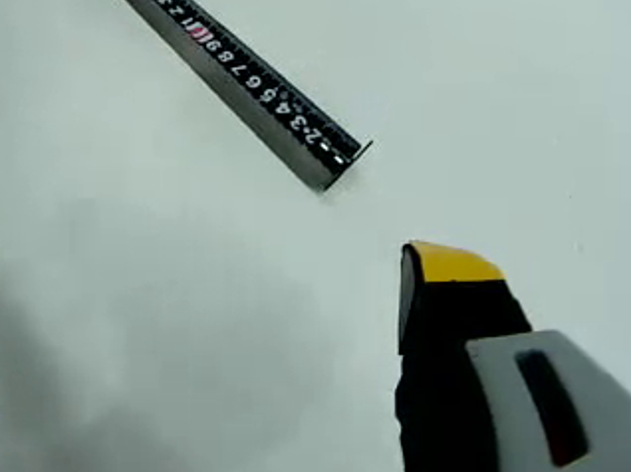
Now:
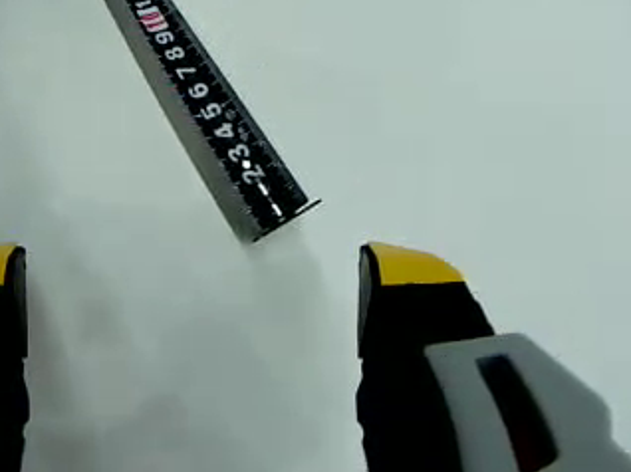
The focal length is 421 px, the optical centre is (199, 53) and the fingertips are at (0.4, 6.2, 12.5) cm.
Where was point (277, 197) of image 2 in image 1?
[337, 148]
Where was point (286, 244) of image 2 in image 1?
[349, 187]
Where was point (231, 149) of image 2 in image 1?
[291, 121]
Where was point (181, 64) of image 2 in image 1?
[233, 64]
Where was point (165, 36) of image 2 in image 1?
[214, 44]
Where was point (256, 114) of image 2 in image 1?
[305, 91]
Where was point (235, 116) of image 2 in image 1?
[288, 95]
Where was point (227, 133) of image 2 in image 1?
[285, 110]
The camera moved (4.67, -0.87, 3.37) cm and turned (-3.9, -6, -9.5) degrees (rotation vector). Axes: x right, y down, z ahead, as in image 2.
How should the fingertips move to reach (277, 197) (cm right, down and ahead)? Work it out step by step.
In image 1: (337, 148)
Lens distortion: small
Without the rotation = (337, 148) rotated by (3.9, 6, 9.5) degrees = (369, 147)
Parallax in x = 369 - 277 = 92 px
Pixels from centre = 369 - 199 = 170 px
Depth = (focal length · move right - pixels from centre · move ahead) / parallax = (421 · 4.67 - 170 · 3.37) / 92 = (1966.07 - 572.9) / 92 = 1393.17 / 92 = 15.1 cm
Right of the camera ≈ 3.0 cm
Down from the camera ≈ 5.5 cm
Offset = (right, down, depth) - fingertips = (3.0, 5.5, 15.1) - (0.4, 6.2, 12.5) = (2.6, -0.7, 2.6) cm
Between the fingers? no
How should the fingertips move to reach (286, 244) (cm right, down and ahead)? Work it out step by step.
In image 1: (349, 187)
Lens distortion: too large to triangulate
Depth by eye ≈ 15.0 cm
Right of the camera ≈ 3.4 cm
Down from the camera ≈ 7.5 cm
Offset = (right, down, depth) - fingertips = (3.4, 7.5, 15.0) - (0.4, 6.2, 12.5) = (3.0, 1.3, 2.5) cm
Between the fingers? no
